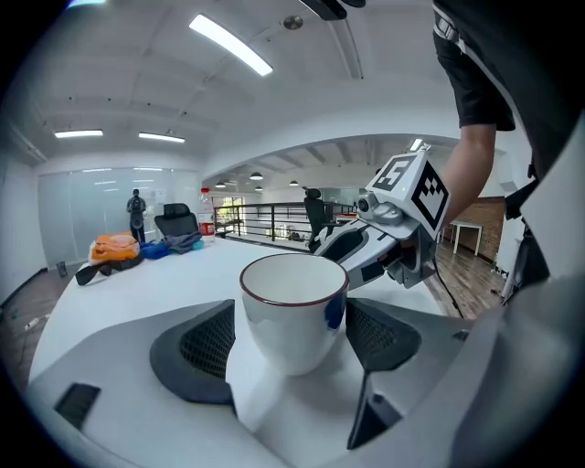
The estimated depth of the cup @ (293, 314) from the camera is 0.06 metres.
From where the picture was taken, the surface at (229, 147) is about 3.60 metres away.
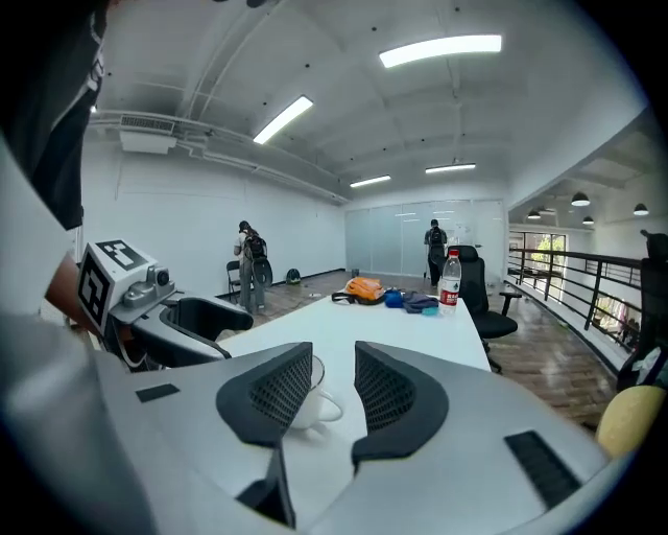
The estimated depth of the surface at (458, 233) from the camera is 3.98 metres.
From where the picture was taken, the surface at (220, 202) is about 2.91 metres away.
